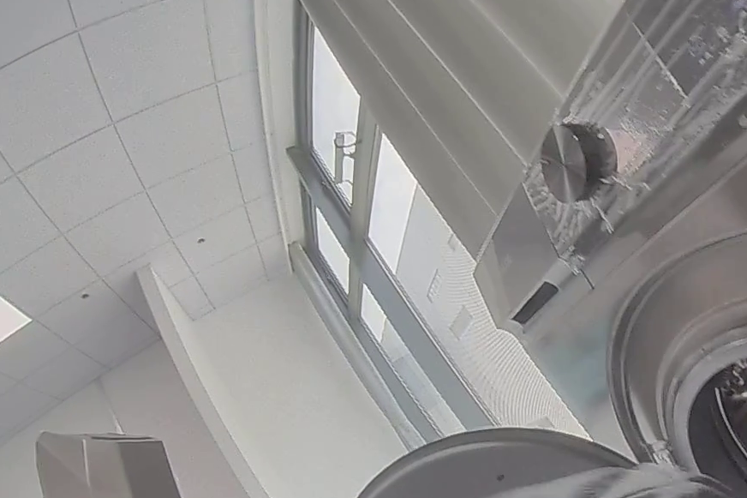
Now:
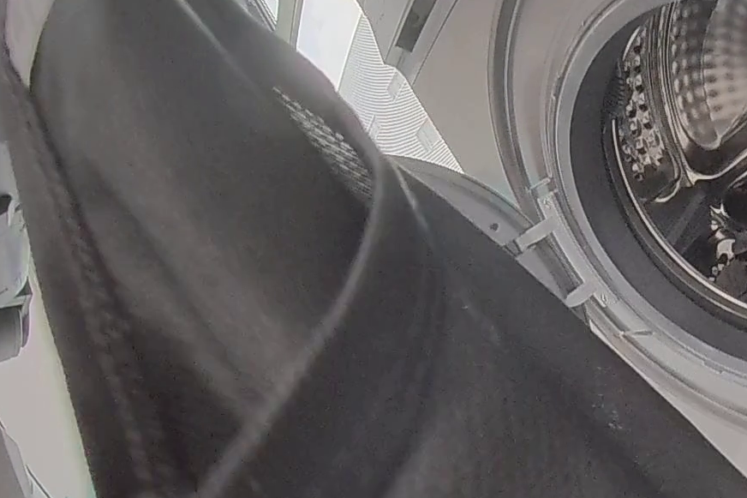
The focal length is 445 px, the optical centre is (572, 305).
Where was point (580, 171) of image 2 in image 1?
[694, 440]
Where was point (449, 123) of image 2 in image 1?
[564, 386]
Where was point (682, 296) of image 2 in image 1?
out of view
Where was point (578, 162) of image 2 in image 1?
[693, 436]
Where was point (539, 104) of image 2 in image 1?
[655, 391]
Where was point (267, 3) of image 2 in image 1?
[342, 188]
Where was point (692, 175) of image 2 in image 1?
out of view
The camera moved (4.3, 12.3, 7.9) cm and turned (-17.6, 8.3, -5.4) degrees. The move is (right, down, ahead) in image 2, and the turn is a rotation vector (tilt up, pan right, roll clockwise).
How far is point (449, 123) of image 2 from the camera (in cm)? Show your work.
In image 1: (564, 386)
Lens distortion: too large to triangulate
Depth ≈ 44.7 cm
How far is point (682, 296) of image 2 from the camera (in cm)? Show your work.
In image 1: out of view, so can't triangulate
Depth ≈ 43.4 cm
